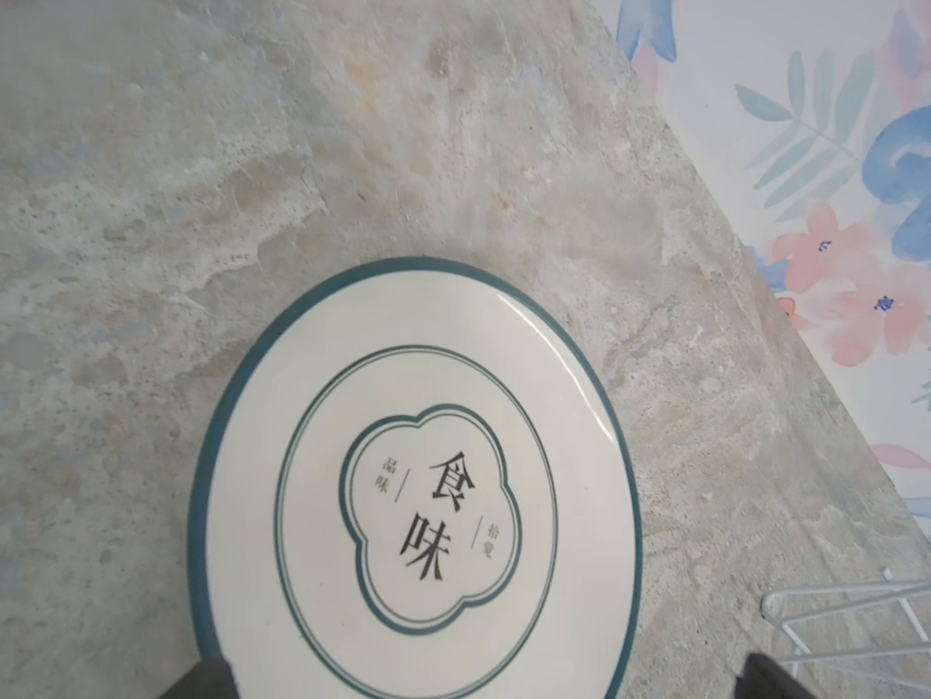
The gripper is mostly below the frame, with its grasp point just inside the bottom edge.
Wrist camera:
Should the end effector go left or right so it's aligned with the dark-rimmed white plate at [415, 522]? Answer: left
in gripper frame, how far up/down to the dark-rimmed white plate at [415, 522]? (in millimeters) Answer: down 37
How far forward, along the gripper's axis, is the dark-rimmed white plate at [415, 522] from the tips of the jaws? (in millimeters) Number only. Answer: 86
